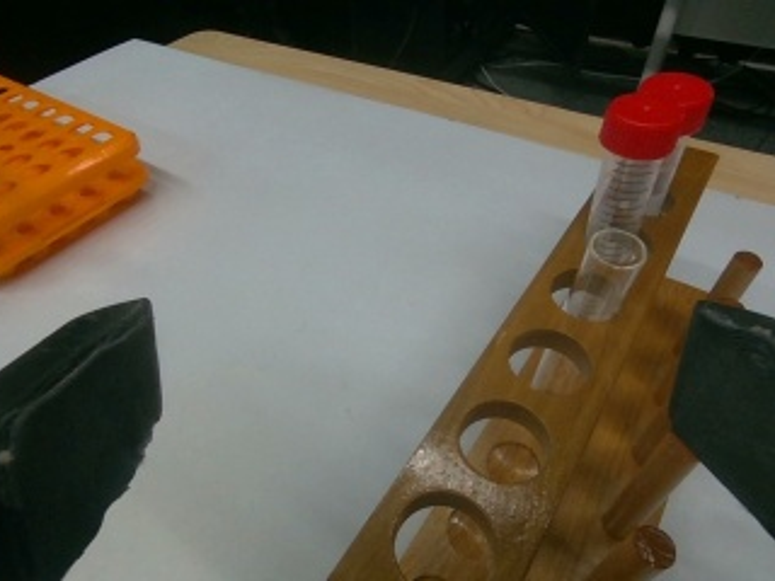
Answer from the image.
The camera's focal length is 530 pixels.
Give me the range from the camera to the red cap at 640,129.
145 mm
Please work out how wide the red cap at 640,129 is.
20 mm
